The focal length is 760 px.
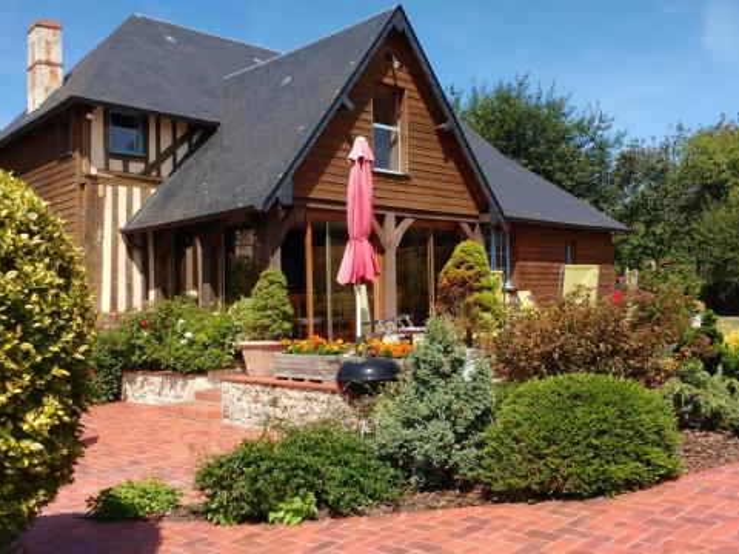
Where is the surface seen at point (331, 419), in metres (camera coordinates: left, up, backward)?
(0.35, -1.34, -7.18)

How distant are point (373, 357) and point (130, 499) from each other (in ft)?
11.8

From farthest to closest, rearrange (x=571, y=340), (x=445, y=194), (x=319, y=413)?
(x=445, y=194) → (x=319, y=413) → (x=571, y=340)

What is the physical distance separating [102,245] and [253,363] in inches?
248

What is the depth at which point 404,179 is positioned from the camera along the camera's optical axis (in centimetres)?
1488

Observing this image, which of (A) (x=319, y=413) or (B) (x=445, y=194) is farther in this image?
(B) (x=445, y=194)

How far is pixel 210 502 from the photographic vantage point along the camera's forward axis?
591cm

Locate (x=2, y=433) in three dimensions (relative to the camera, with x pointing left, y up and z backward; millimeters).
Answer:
(1726, -736, -3687)

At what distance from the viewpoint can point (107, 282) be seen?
51.1 ft

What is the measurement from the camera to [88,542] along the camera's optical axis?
540 cm

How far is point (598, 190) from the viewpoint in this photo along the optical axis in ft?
109

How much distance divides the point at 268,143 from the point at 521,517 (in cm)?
982

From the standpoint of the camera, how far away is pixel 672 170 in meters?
35.0

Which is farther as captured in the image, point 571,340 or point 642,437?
point 571,340

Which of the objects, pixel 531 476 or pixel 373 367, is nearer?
pixel 531 476

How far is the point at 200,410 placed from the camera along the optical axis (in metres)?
10.7

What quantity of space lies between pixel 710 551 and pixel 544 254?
626 inches

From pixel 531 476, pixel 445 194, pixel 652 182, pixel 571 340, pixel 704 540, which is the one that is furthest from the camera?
pixel 652 182

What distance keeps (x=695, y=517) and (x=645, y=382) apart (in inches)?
110

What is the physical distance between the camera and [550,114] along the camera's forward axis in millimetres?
32721

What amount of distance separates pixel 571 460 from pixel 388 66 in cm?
1053

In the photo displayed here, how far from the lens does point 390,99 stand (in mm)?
15207

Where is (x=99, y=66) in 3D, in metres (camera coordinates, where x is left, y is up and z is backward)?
(5.79, 4.52, -16.68)
